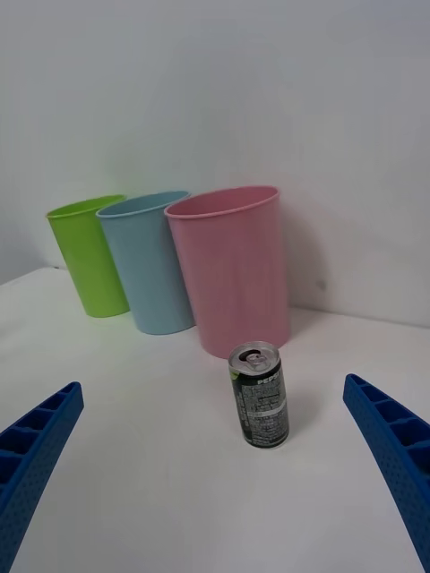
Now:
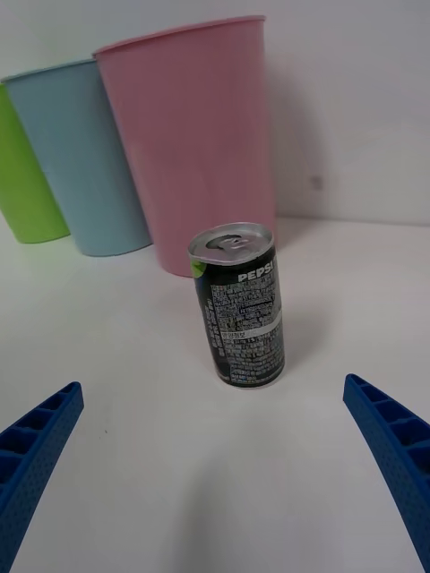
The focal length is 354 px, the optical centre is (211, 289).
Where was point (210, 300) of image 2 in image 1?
[240, 393]
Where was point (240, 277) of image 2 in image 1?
[259, 381]
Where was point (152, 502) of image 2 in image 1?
[203, 518]
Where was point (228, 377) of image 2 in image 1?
[251, 440]
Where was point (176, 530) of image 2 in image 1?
[218, 535]
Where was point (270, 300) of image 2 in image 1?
[277, 394]
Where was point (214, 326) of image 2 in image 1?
[242, 407]
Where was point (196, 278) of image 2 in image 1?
[232, 379]
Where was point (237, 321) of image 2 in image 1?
[257, 406]
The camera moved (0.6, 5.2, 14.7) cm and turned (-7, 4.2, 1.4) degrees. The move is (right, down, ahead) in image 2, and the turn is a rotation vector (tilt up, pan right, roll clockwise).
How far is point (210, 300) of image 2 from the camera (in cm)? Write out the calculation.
In image 1: (240, 393)
Lens distortion: small
Corrected for the turn = (240, 393) rotated by (7, -4.2, -1.4) degrees = (215, 347)
Parallax in y = 347 - 300 = 47 px
Pixels from centre = 347 - 289 = 58 px
Depth = (focal length * move down - pixels from centre * move ahead) / parallax = (354 * 5.2 - 58 * 14.7) / 47 = (1840.8 - 852.6) / 47 = 988.2 / 47 = 21.0 cm
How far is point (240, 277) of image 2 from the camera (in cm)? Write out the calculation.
In image 1: (259, 381)
Lens distortion: small
Corrected for the turn = (259, 381) rotated by (7, -4.2, -1.4) degrees = (234, 335)
Parallax in y = 335 - 277 = 58 px
Pixels from centre = 335 - 289 = 46 px
Depth = (focal length * move down - pixels from centre * move ahead) / parallax = (354 * 5.2 - 46 * 14.7) / 58 = (1840.8 - 676.2) / 58 = 1164.6 / 58 = 20.1 cm
